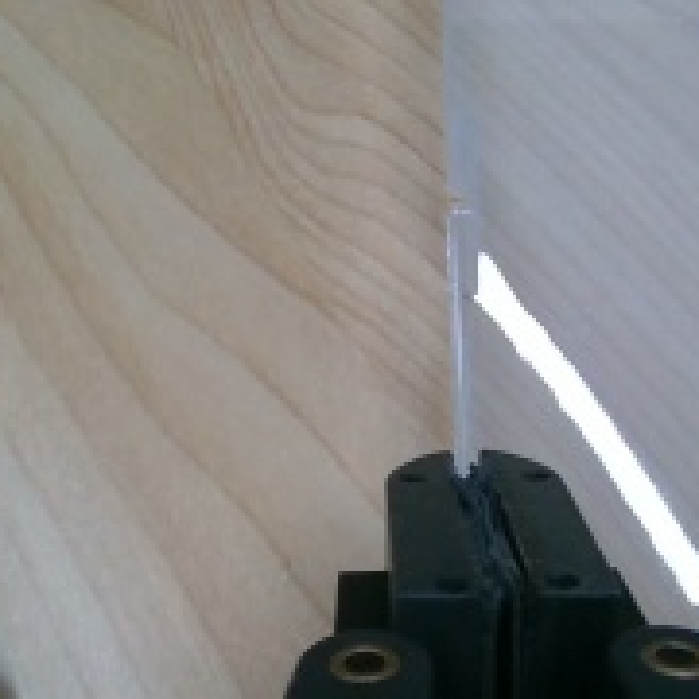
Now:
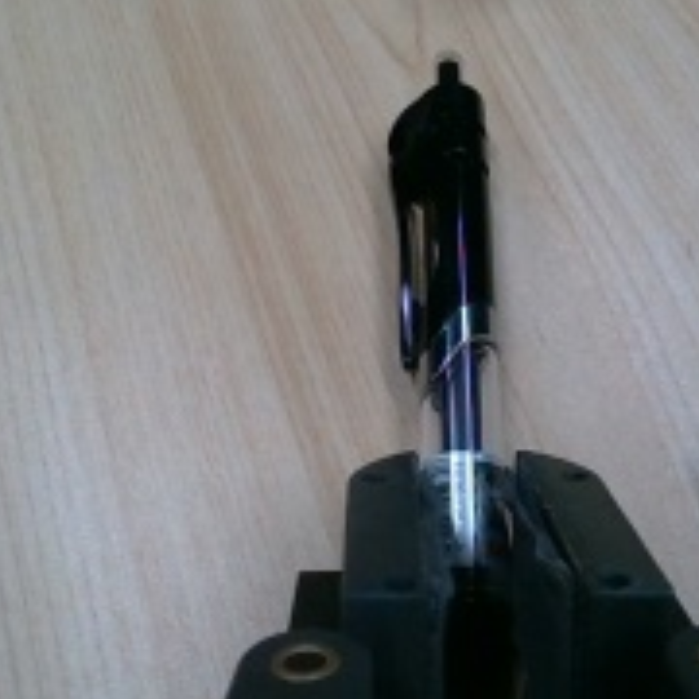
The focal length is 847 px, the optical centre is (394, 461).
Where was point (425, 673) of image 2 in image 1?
on the gripper
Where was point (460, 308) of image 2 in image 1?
out of view
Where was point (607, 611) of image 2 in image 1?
on the gripper
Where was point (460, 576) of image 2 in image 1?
moved
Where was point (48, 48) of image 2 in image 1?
out of view
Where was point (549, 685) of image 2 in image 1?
on the gripper
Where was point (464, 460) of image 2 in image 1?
moved
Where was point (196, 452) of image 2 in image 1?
out of view
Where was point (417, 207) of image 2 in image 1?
out of view
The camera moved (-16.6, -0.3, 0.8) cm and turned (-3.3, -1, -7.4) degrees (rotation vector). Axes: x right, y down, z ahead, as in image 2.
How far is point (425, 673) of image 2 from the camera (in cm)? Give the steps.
In image 1: it moves with the camera, so can't triangulate
Estimated depth ≈ 7.2 cm
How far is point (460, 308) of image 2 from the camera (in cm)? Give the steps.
In image 1: out of view, so can't triangulate
Estimated depth ≈ 10.3 cm
